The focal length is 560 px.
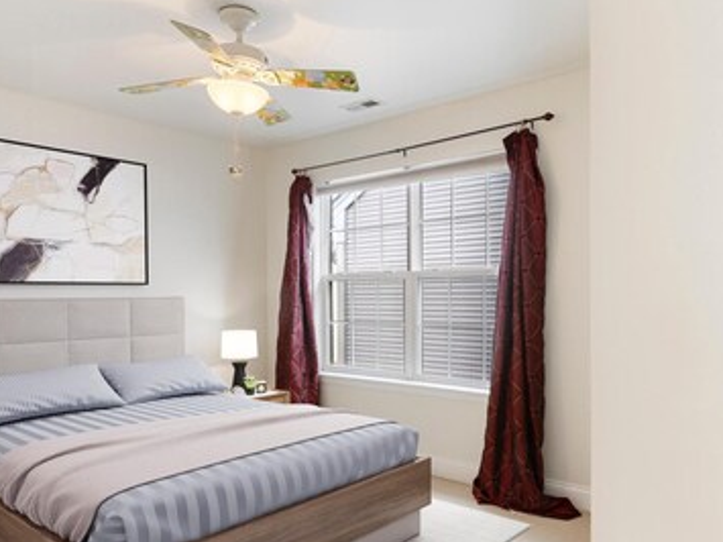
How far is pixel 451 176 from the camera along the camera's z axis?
13.0 ft

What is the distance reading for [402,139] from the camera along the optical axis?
13.7 ft

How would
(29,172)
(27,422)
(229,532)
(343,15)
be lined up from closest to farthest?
(229,532)
(343,15)
(27,422)
(29,172)

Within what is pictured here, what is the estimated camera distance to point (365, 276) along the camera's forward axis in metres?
4.61

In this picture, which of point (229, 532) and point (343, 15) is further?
point (343, 15)

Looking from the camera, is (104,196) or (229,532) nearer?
(229,532)

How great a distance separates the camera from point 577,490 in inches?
127

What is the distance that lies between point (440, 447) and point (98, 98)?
3.30m

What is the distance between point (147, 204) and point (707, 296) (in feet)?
14.2

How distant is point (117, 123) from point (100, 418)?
2.18 metres

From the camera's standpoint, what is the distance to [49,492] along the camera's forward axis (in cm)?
224

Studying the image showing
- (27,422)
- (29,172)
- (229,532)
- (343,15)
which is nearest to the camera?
(229,532)

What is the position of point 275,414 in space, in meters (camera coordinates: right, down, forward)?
(-0.46, 0.81, 3.17)

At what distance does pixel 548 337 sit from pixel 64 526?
265cm

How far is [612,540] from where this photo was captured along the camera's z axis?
655 millimetres

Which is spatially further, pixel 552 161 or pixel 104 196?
pixel 104 196

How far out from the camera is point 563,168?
3373 mm

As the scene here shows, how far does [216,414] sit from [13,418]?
105cm

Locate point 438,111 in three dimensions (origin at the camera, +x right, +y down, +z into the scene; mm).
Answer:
(563, -1112, 3976)

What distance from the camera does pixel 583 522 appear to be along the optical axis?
3.05m

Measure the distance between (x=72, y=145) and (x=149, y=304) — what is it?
120 centimetres

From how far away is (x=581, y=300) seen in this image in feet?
10.6

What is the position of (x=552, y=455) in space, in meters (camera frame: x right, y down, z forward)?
(1.21, 1.16, 3.37)
